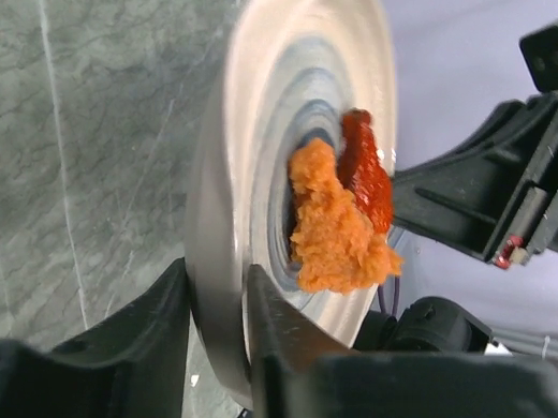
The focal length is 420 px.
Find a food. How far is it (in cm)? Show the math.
Location: (341, 250)
Opposite edges: (329, 146), (352, 290)
Size in the image = √((352 - 329)² + (290 - 146)²) = 146 px
Actual size ≈ 6.2 cm
Depth = focal length × actual size / size in the image = 420 × 6.2 / 146 = 17.8 cm
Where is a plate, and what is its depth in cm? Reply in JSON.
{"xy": [310, 51], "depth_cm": 17.3}
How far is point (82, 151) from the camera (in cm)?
24.0
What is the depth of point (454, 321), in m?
0.398
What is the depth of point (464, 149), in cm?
26.2
